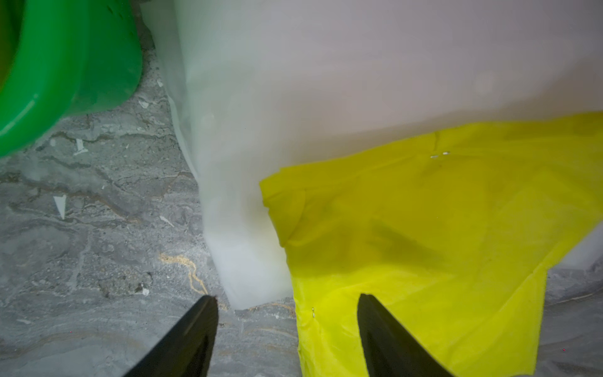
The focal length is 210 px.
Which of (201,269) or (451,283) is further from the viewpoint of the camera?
(201,269)

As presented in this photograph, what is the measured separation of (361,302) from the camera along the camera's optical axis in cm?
9.2

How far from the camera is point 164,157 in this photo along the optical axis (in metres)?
0.164

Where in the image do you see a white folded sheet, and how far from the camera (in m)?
(326,81), 0.113 m

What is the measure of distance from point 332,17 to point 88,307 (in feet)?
0.913

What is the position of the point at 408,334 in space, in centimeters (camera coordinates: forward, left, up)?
(6.9, -3.8, -4.5)

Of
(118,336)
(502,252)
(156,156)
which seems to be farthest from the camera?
(118,336)

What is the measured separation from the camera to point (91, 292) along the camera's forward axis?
7.17 inches

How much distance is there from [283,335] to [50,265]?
20.7 centimetres

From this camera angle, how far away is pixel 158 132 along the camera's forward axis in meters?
0.160

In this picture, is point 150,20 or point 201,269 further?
point 201,269

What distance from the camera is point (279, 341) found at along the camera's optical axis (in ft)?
0.644

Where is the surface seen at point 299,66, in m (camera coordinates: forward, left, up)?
(0.111, -0.003, 0.059)

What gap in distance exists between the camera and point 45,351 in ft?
0.625

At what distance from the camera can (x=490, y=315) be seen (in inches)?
5.65

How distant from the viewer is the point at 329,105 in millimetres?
116

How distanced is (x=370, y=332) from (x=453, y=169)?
0.324ft
